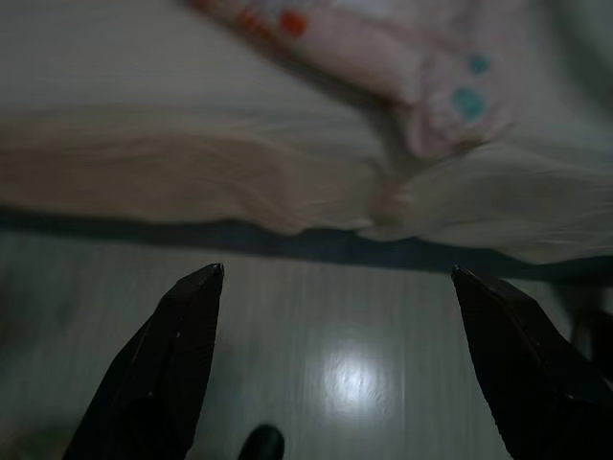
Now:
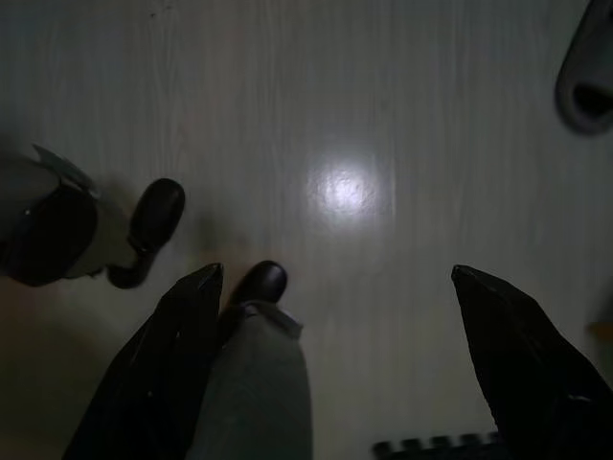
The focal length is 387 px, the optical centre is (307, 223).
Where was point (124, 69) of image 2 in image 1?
hidden
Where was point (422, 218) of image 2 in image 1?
out of view
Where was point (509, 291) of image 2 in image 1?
on the gripper
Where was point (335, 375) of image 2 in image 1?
out of view
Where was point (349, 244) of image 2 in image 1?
out of view
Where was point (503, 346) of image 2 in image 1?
on the gripper
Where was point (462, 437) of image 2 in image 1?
out of view
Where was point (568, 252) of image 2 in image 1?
out of view
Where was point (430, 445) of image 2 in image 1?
out of view
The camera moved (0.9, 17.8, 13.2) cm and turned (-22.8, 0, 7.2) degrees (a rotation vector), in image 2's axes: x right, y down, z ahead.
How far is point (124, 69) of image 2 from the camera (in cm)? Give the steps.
In image 1: hidden, so can't triangulate
Depth by eye ≈ 60.3 cm
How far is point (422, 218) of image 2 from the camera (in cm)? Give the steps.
In image 1: out of view, so can't triangulate
Depth by eye ≈ 62.7 cm
